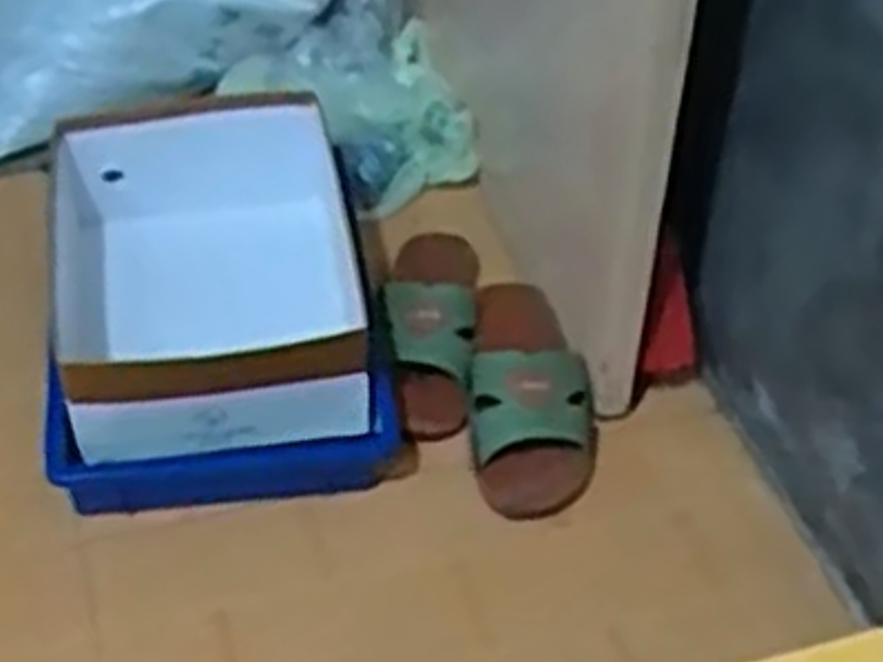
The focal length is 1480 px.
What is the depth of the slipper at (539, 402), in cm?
111.4
